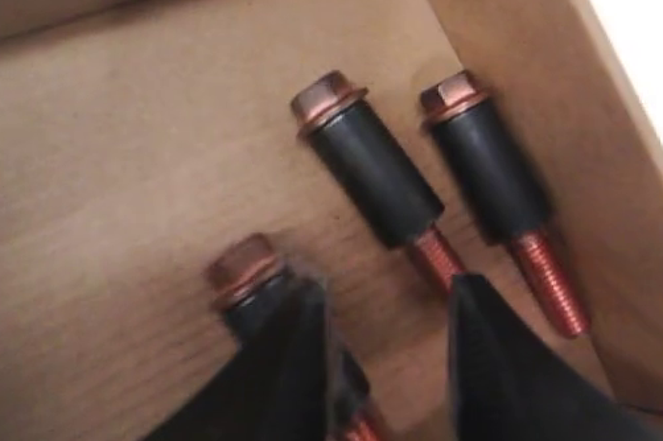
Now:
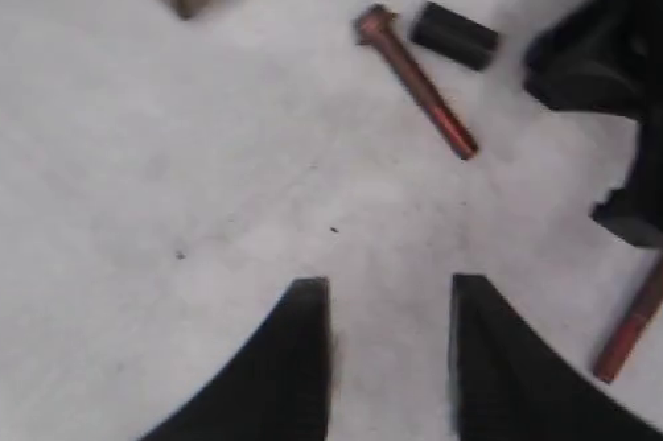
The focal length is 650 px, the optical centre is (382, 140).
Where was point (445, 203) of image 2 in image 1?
out of view
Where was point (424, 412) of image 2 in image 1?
out of view
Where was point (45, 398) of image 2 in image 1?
out of view
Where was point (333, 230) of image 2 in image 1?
out of view
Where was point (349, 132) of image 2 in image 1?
out of view
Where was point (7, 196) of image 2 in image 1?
out of view
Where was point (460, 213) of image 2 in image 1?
out of view
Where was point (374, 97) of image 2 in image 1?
out of view
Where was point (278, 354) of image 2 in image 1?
on the gripper
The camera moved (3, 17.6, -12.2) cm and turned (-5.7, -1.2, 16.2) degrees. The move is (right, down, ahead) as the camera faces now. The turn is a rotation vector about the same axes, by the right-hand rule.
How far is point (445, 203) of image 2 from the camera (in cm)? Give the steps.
In image 1: out of view, so can't triangulate
Estimated depth ≈ 26.3 cm
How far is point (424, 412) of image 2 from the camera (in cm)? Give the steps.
In image 1: out of view, so can't triangulate
Estimated depth ≈ 24.4 cm
